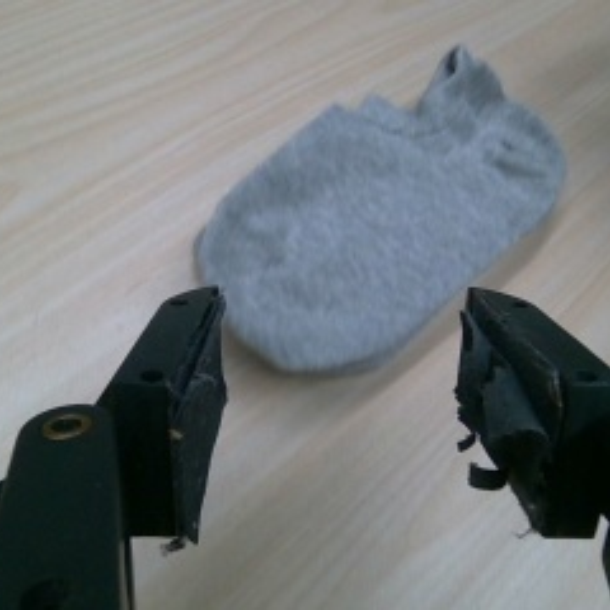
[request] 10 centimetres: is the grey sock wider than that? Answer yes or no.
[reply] no
